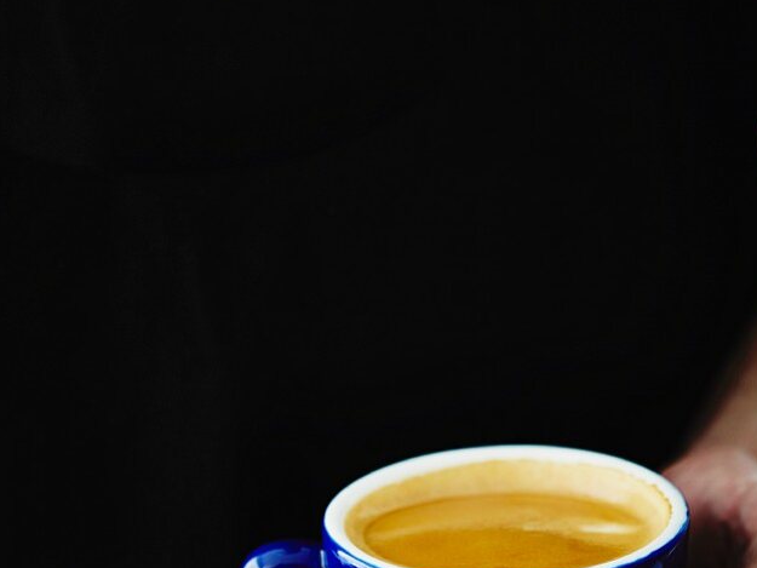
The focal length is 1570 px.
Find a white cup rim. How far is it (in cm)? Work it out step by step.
Pixel: (499, 454)
Edges: (323, 518), (686, 508)
Apparent size = sqrt((686 - 323)^2 + (518 - 508)^2) = 363 px
Physical size ≈ 11.1 cm
Depth = focal length * physical size / apparent size = 1570 * 11.1 / 363 = 48.0 cm
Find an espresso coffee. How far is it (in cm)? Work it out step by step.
Pixel: (508, 518)
Edges: (345, 526), (670, 510)
Apparent size = sqrt((670 - 345)^2 + (526 - 510)^2) = 325 px
Physical size ≈ 10.0 cm
Depth = focal length * physical size / apparent size = 1570 * 10.0 / 325 = 48.3 cm
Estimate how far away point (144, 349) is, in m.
0.51
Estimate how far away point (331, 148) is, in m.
0.49
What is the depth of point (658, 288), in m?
0.53
